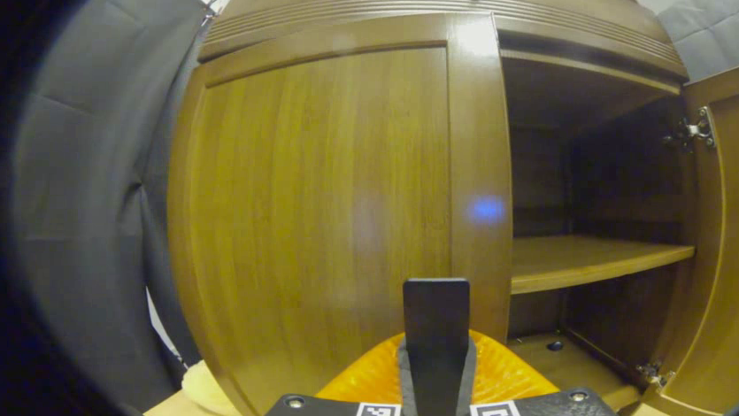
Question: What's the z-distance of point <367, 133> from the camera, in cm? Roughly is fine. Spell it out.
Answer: Twelve centimetres.

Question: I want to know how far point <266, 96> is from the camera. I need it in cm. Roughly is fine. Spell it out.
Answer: Thirteen centimetres.

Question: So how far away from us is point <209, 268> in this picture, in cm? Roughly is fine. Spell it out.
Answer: Fifteen centimetres.

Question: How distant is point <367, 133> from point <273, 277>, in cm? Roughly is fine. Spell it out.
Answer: Nine centimetres.

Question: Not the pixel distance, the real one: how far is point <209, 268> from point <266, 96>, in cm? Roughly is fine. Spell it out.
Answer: Eleven centimetres.

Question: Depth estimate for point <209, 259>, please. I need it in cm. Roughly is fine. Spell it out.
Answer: Fifteen centimetres.

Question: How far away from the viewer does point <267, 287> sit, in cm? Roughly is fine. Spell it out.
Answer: Thirteen centimetres.

